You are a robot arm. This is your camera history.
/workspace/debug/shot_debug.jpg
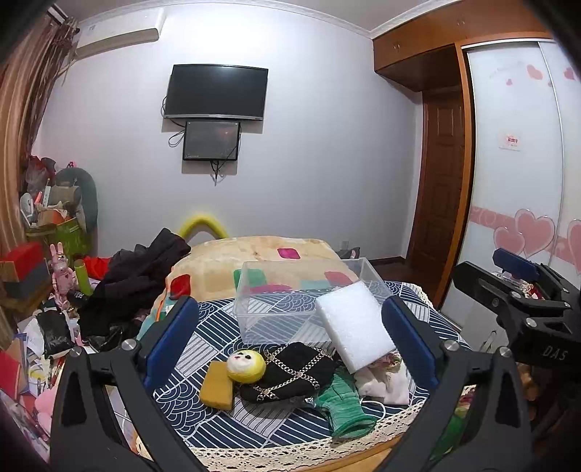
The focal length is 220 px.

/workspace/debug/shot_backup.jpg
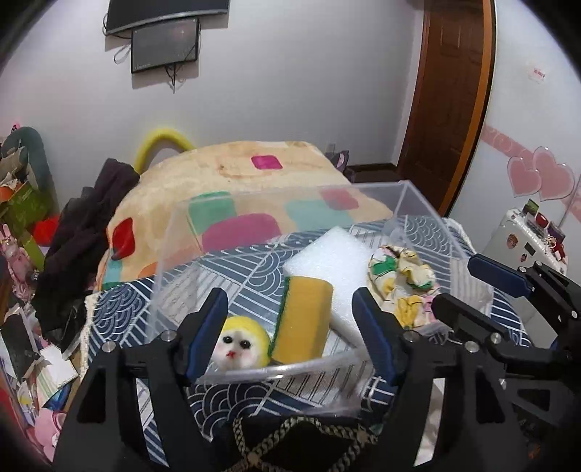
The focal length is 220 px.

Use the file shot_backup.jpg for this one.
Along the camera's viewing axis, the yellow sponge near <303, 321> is 14 cm out.
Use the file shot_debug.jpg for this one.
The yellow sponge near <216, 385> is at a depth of 22 cm.
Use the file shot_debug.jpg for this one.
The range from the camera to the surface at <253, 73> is 131 cm.
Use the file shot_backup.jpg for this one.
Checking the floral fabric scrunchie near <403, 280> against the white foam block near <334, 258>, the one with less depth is the floral fabric scrunchie.
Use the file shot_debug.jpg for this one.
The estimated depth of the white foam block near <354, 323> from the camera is 26 cm.
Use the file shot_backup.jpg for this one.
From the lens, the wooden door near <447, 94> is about 127 cm away.
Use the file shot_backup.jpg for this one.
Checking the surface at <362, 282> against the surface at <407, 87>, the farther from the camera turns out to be the surface at <407, 87>.
